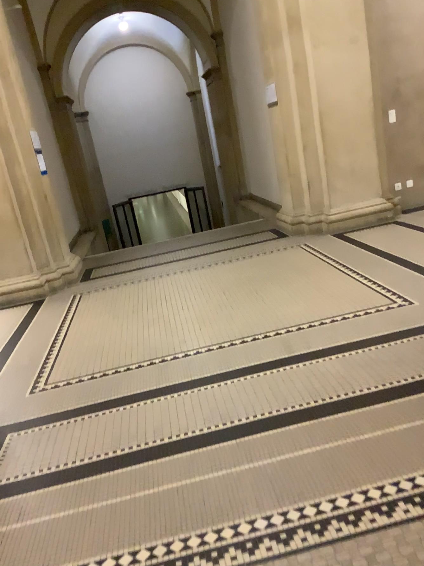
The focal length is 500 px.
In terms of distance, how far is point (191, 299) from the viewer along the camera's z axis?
454cm

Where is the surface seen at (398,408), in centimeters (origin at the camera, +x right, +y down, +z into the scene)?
(87, 59, 237)

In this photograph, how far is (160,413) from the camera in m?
2.74

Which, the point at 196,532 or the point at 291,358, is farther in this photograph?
the point at 291,358

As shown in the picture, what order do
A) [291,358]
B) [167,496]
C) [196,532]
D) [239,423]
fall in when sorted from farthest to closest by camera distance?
[291,358] > [239,423] > [167,496] > [196,532]

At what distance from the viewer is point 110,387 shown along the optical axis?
3178 mm

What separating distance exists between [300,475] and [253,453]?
0.86 feet

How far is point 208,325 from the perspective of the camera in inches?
152

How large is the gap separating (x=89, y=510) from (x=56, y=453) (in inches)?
21.9

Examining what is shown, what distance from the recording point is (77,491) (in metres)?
2.22

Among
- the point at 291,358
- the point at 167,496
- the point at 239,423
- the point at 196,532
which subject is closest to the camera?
the point at 196,532

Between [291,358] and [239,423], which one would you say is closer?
[239,423]

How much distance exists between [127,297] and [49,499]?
2898 millimetres

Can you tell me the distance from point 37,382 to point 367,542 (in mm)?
2477

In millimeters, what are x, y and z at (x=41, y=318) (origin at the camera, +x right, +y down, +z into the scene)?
(-1641, 342, 4840)

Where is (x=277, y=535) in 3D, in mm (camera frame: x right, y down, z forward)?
(230, 887, 1781)

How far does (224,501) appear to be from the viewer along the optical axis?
1985 millimetres

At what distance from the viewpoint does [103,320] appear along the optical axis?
14.5ft

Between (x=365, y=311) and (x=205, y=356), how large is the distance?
3.83 ft

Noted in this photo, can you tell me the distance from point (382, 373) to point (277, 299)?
150 cm

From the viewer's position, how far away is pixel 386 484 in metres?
1.91

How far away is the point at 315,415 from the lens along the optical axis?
2429 millimetres
